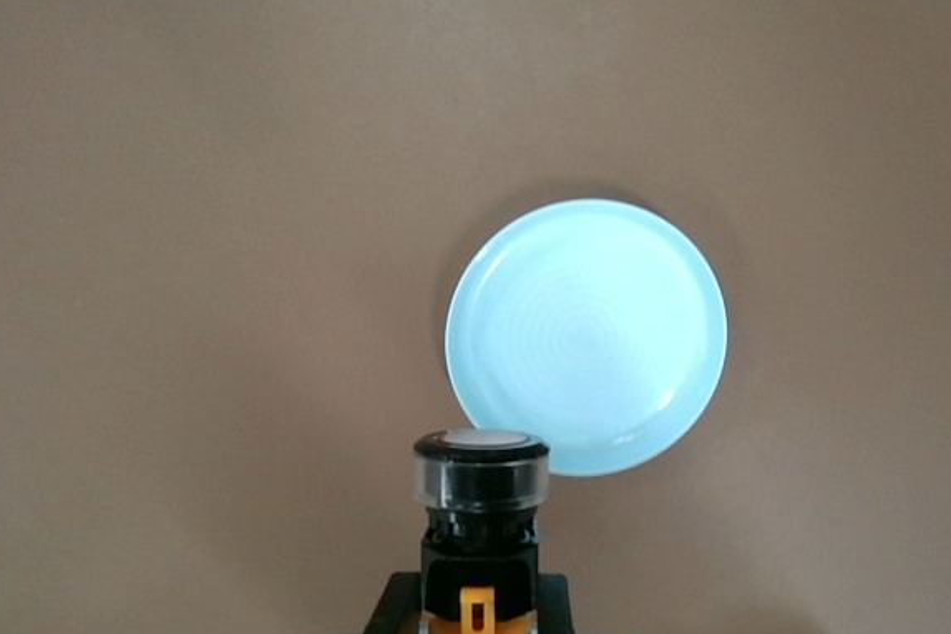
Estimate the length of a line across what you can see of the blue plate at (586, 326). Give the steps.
True size ≈ 18.5 cm
Edges: (471, 264), (706, 404)
Size in pixels = √((706 − 471)² + (404 − 264)²) = 274 px
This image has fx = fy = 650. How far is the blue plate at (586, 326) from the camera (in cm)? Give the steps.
Depth = focal length × true size ÷ size in pixels = 650 × 18.5 ÷ 274 = 43.9 cm
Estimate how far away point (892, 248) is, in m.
0.431
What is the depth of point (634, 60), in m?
0.395
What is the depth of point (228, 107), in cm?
39.7
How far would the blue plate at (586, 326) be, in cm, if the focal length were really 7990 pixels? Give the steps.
Depth = focal length × true size ÷ size in pixels = 7990 × 18.5 ÷ 274 = 539.5 cm
